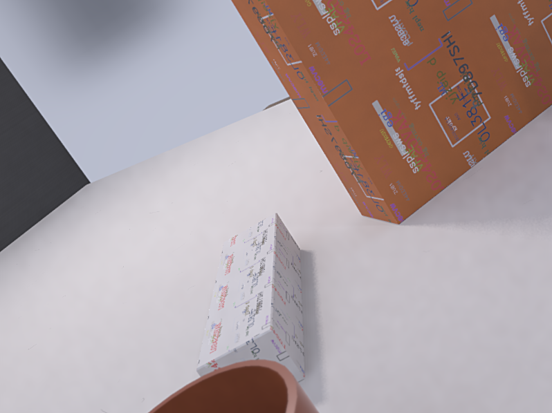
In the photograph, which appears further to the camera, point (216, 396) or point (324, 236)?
point (324, 236)

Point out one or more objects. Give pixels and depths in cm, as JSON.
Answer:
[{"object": "box", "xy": [256, 302], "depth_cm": 43.3}]

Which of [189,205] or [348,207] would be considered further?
[189,205]

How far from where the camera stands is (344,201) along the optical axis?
0.61m

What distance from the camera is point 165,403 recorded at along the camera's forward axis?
0.26 meters

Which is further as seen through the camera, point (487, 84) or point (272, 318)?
point (487, 84)

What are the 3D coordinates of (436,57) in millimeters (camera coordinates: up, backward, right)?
(101, -504, 108)

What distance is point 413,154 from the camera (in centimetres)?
50.6

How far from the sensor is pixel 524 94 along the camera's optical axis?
1.744 feet

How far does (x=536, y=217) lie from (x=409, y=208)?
109 millimetres

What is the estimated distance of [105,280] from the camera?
2.679ft

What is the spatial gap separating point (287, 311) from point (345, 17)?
0.627 feet

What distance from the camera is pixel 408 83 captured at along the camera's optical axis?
19.66 inches

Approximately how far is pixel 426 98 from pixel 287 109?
59.1cm

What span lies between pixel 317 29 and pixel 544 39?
176 millimetres

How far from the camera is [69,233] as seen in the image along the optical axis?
1206 mm

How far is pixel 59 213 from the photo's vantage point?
57.70 inches

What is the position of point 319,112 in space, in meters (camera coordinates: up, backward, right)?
(0.063, -0.501, 0.029)
